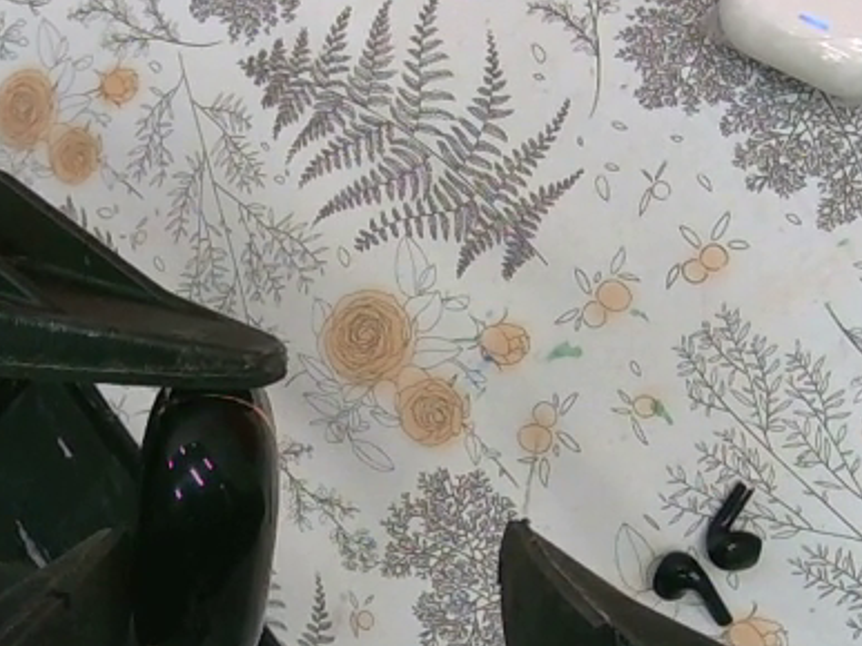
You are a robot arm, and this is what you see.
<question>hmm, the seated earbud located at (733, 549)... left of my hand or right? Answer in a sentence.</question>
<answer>Measured against the claw, the seated earbud located at (733, 549) lies right.</answer>
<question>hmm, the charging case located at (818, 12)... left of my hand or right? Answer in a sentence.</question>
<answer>Measured against the claw, the charging case located at (818, 12) lies right.</answer>
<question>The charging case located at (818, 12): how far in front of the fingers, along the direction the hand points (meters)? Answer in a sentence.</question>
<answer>The gripper's remaining advance to be level with the charging case located at (818, 12) is 0.205 meters.</answer>
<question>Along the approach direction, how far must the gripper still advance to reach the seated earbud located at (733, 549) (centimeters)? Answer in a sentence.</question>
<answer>The forward distance from the fingertips along the tool axis to the seated earbud located at (733, 549) is 8.3 centimeters.</answer>
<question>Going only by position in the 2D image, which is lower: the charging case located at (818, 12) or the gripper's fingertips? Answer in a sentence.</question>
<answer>In the 2D image, the gripper's fingertips appear lower than the charging case located at (818, 12).</answer>
